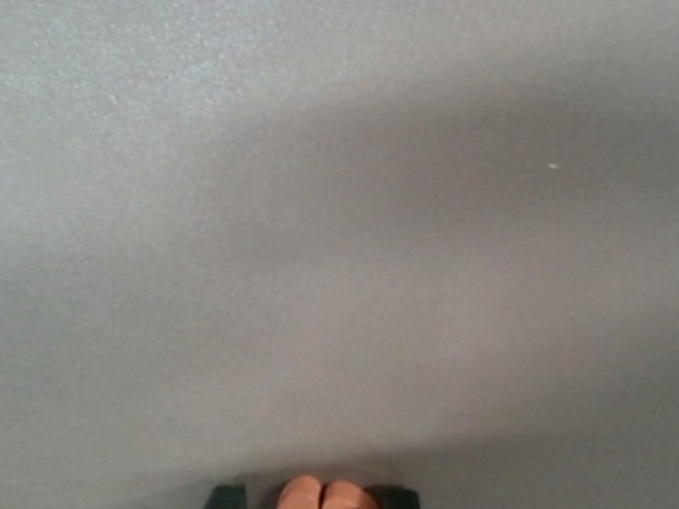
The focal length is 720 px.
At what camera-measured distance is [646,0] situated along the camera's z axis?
13.1 cm

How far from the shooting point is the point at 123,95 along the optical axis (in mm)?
144

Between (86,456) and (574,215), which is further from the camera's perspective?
(86,456)

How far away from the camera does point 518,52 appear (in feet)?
0.443

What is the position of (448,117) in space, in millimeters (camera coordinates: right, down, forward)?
(21, -27, 139)

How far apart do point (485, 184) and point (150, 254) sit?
0.231 feet

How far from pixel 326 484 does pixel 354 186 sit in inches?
2.62

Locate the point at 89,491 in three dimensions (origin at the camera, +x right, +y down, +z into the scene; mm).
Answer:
(-57, 54, 165)

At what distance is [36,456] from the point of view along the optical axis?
16.4 cm

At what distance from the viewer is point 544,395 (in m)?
0.149

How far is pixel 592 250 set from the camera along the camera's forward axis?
14.1cm

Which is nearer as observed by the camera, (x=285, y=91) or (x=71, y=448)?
(x=285, y=91)

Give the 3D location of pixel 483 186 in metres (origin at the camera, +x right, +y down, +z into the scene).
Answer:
(0.029, -0.013, 0.141)

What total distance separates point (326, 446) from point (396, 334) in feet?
0.100

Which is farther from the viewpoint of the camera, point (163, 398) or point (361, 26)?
point (163, 398)

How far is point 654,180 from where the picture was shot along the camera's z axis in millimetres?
137

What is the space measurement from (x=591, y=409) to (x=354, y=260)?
2.34 inches

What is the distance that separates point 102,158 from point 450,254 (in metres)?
0.073

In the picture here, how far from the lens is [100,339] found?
0.156 m

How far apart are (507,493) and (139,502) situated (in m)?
0.083

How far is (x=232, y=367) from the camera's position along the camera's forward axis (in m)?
0.155
